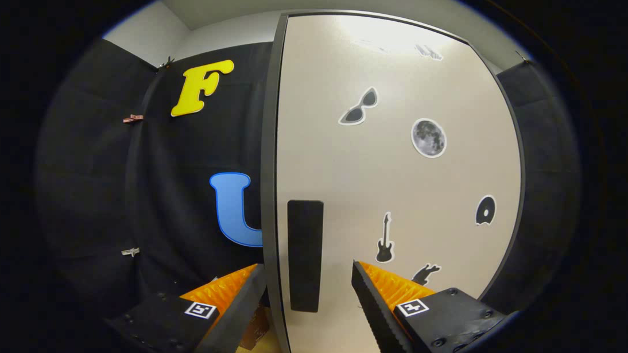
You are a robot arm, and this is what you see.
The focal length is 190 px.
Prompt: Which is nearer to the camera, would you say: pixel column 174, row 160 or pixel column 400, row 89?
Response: pixel column 400, row 89

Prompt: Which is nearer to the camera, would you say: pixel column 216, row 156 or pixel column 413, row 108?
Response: pixel column 413, row 108

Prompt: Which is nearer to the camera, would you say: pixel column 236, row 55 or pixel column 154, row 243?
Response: pixel column 154, row 243

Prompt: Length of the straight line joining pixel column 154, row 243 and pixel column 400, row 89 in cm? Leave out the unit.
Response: 91.7

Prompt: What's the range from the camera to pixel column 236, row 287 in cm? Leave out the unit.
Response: 9.2

